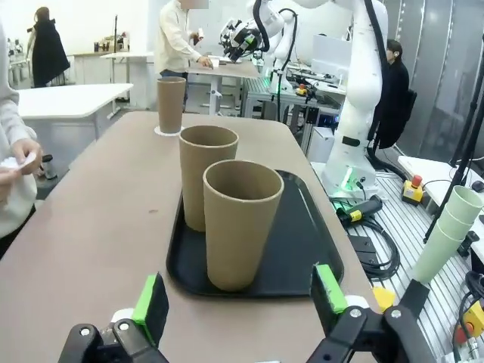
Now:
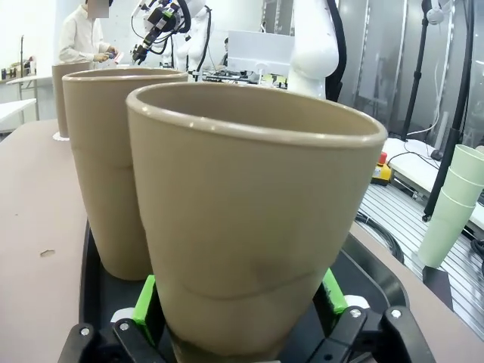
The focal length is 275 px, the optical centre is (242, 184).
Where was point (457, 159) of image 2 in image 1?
[451, 199]
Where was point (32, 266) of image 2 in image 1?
[143, 218]
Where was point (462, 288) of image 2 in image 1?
[440, 308]
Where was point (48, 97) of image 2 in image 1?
[140, 73]
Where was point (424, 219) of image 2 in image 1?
[424, 241]
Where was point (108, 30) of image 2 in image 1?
[202, 17]
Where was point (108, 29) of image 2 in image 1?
[202, 17]
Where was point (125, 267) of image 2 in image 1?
[196, 225]
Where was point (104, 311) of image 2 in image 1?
[181, 244]
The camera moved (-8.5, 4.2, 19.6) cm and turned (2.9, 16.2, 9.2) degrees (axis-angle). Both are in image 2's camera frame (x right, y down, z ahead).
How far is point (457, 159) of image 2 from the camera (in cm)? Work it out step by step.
In image 1: (451, 199)
Lens distortion: too large to triangulate
Estimated depth ~ 39.4 cm
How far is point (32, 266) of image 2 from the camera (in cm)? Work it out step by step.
In image 1: (143, 218)
Lens distortion: too large to triangulate
Estimated depth ~ 19.1 cm
